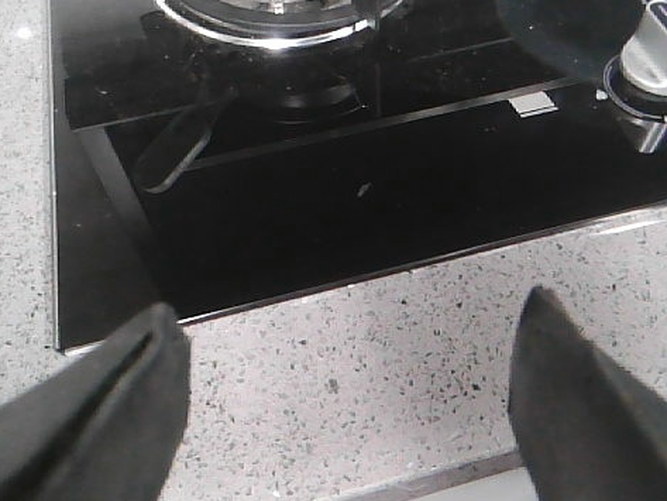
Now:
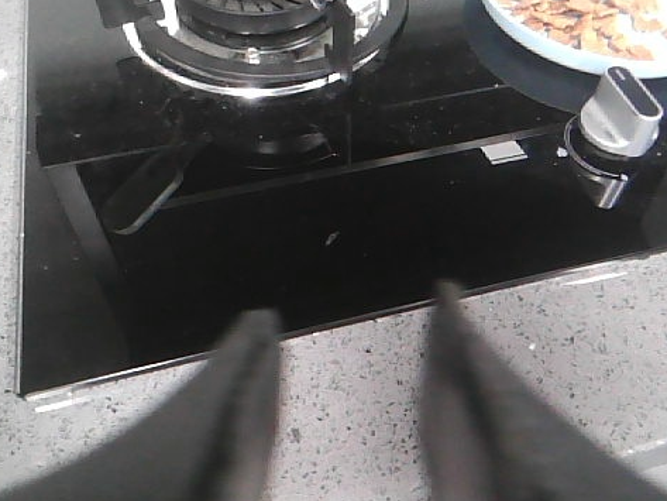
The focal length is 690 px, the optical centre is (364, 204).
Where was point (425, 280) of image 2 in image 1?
[460, 230]
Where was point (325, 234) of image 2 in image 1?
[356, 186]
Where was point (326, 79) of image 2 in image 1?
[353, 27]
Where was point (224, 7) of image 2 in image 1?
out of view
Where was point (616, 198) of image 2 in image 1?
[659, 141]
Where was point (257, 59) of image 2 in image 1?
[282, 9]
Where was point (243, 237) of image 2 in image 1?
[274, 191]
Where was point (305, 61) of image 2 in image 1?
[331, 9]
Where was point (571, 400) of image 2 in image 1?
[614, 347]
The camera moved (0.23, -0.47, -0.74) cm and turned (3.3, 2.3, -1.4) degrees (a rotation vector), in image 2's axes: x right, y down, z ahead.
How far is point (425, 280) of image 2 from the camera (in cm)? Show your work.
Match in image 1: (460, 230)
Lens distortion: small
With the camera's turn undone = (460, 230) rotated by (-3.3, -2.3, 1.4) degrees = (431, 272)
Parallax in y = 272 - 280 = -8 px, too small to triangulate
Estimated depth ≈ 33.3 cm
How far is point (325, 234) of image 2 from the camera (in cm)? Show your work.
Match in image 1: (356, 186)
Lens distortion: small
With the camera's turn undone = (356, 186) rotated by (-3.3, -2.3, 1.4) degrees = (328, 225)
Parallax in y = 225 - 234 = -9 px, too small to triangulate
Estimated depth ≈ 34.7 cm
